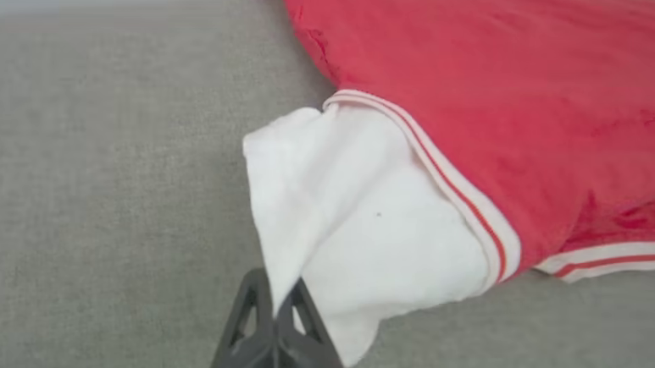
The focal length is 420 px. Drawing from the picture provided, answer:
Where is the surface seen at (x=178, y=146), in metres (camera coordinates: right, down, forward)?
(-0.081, -0.020, 0.221)

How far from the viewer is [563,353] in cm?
19.7

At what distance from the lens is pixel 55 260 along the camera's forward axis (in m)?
0.178

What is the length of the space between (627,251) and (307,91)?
18.4 centimetres

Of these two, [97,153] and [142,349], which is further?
[97,153]

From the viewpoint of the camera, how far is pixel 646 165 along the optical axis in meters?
0.226

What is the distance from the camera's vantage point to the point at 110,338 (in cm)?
16.4

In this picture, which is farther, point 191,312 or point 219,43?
point 219,43

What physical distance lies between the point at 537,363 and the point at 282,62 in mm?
213

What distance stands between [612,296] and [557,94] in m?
0.109

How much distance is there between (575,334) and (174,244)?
193 millimetres

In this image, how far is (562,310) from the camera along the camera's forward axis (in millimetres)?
207

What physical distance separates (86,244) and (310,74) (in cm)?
16.2

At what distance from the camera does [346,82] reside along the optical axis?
22.1 centimetres

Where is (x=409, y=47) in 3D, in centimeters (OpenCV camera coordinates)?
(4.6, -7.8, 25.4)

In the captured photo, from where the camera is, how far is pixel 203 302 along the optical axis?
179 millimetres

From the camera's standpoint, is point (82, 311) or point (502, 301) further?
point (502, 301)

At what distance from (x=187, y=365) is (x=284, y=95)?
0.524 ft

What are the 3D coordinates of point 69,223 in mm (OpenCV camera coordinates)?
(-126, 19, 189)

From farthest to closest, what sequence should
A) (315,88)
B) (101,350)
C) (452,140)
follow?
(315,88)
(452,140)
(101,350)

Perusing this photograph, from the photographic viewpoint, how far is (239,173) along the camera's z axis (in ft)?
0.717

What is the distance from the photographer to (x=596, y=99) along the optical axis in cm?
25.1

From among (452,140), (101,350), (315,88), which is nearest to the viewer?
(101,350)
